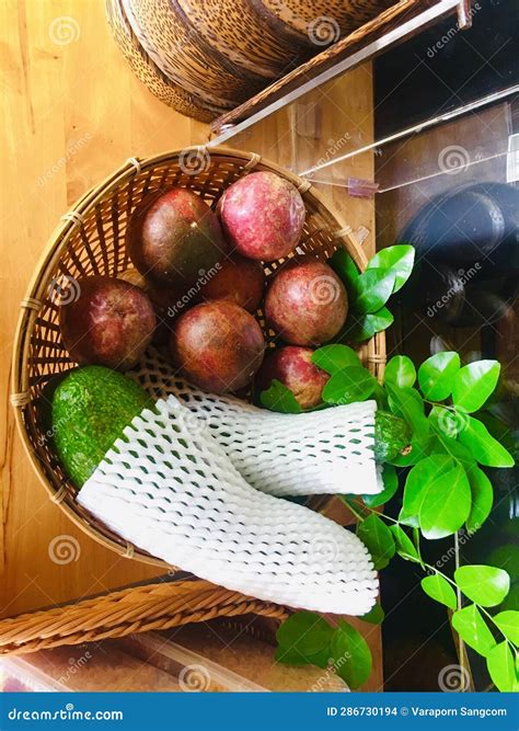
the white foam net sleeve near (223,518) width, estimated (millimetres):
75
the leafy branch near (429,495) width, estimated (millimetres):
128
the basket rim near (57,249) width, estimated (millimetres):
272
